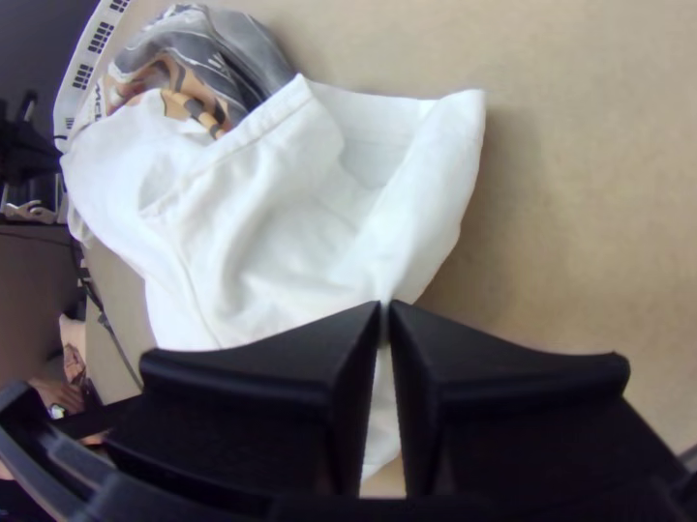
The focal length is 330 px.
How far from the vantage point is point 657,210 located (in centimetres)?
11.7

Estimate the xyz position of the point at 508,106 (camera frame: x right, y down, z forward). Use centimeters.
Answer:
(8.6, -8.3, 15.1)

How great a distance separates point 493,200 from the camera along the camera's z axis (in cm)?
16.1

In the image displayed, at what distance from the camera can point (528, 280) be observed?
0.510ft

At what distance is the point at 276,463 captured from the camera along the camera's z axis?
1.36 inches

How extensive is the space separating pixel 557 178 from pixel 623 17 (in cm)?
12.4

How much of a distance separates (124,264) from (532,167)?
1.413 feet

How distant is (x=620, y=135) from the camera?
0.404ft

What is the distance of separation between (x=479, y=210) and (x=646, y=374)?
143mm

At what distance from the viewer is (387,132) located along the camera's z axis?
17.0 cm

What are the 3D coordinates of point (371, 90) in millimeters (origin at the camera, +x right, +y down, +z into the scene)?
(12, -105, 186)

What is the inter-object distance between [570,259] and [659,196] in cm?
6.5

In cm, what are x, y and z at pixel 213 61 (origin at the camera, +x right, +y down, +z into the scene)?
(-9.2, -12.5, 17.5)

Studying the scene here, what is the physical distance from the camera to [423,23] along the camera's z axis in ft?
0.548

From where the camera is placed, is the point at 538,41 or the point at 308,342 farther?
the point at 538,41

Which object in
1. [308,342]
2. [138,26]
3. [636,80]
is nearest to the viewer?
[308,342]

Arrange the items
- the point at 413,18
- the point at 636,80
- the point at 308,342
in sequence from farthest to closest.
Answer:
the point at 413,18 > the point at 636,80 > the point at 308,342

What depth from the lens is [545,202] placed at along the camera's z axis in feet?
0.485

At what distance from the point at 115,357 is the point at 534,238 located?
0.541 meters

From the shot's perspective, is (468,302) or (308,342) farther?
(468,302)

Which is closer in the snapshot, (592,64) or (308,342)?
(308,342)

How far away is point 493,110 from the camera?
155 millimetres
